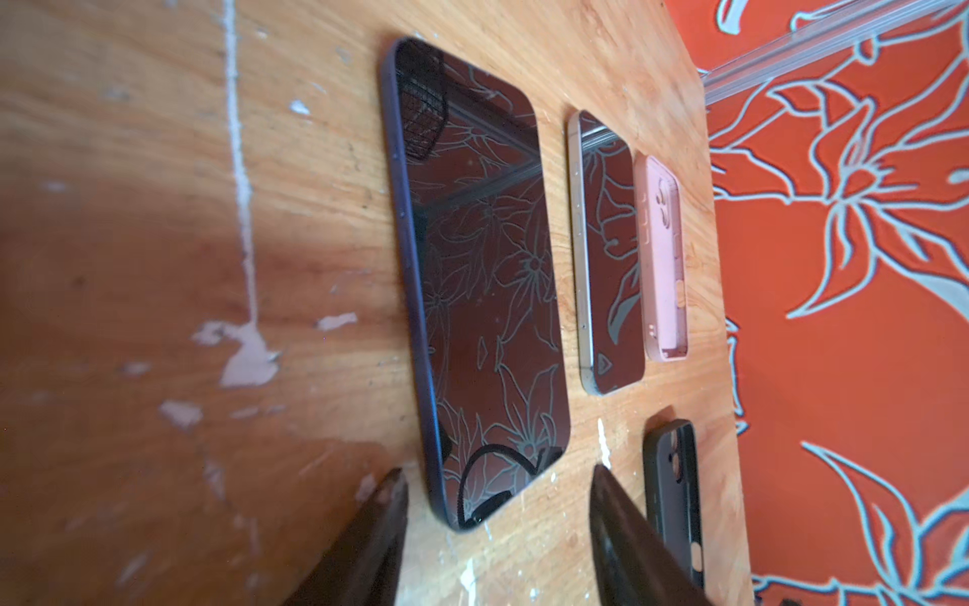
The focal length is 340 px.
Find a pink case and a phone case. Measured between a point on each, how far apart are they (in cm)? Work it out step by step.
Pink case: at (657, 186), depth ≈ 28.3 cm
Phone case: at (671, 474), depth ≈ 24.6 cm
Gap in the image plane ≈ 20.6 cm
Depth gap = 28.3 − 24.6 = 3.7 cm
Distance = √(gap in the image plane² + depth gap²) = √(20.6² + 3.7²) = 20.9 cm
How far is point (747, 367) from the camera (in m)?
0.517
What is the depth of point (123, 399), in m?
0.062
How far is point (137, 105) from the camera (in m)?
0.067
